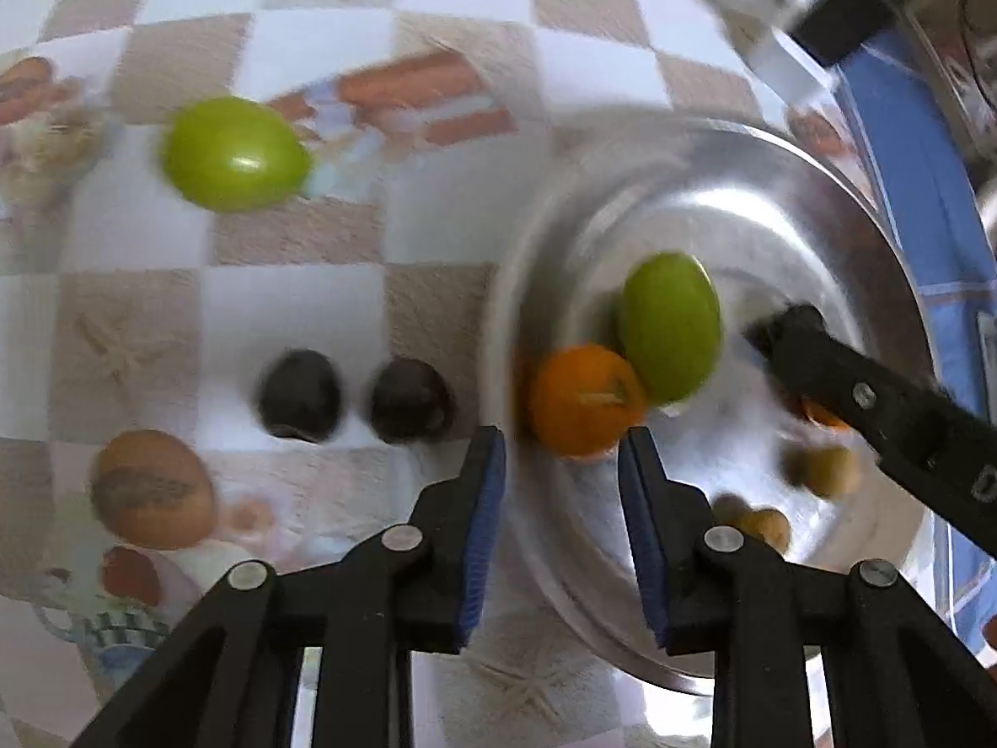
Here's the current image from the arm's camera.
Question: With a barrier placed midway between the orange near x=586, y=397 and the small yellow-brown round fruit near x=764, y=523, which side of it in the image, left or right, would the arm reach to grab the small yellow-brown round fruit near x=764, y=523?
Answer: Right

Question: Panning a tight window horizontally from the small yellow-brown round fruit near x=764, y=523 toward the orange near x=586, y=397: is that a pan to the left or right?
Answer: Left

